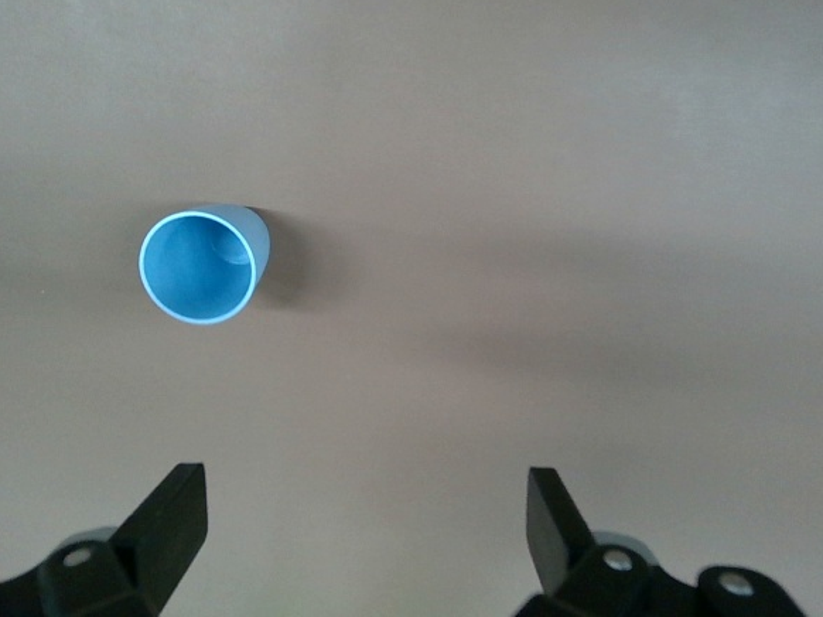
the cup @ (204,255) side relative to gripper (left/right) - left
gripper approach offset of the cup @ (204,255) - 295 millimetres
